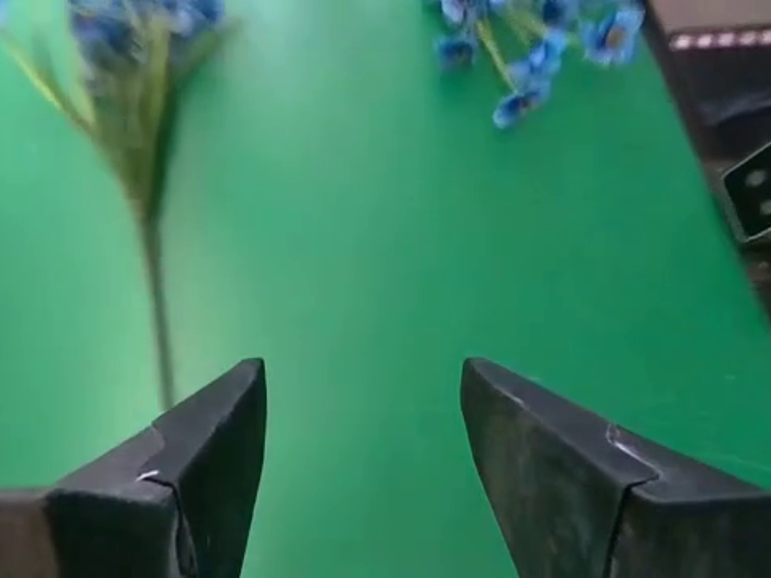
Query: How far does the hand need to go straight ahead to be even with the blue bloom seen at x=609, y=37? Roughly is fine.
Result: About 233 millimetres.
Query: Would you say the blue bloom seen at x=609, y=37 is left or right of the gripper?
Result: Right.
Query: Point the gripper at the blue bloom seen at x=609, y=37: going by the camera picture, up or down?
Result: Up.
